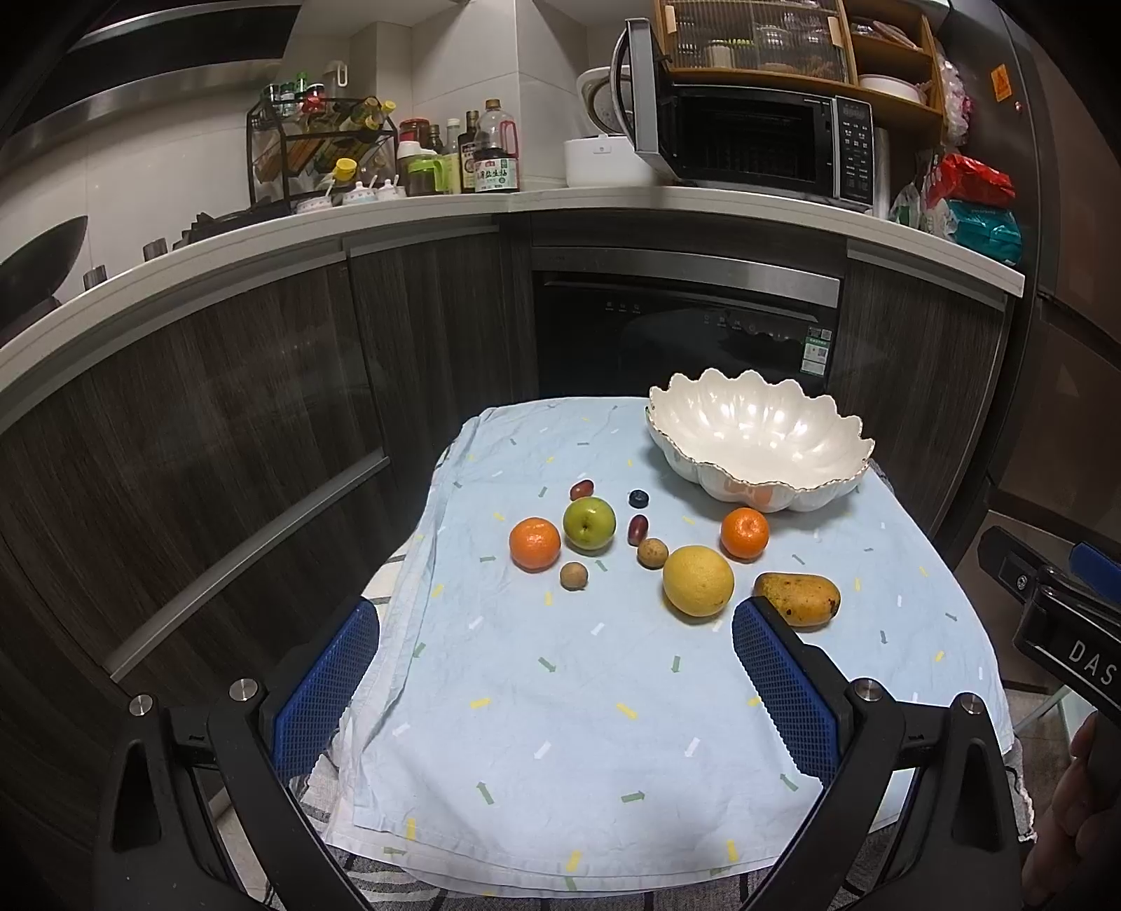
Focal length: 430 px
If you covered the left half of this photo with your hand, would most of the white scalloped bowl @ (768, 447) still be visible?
Yes.

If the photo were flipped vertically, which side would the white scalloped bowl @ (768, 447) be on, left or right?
Right.

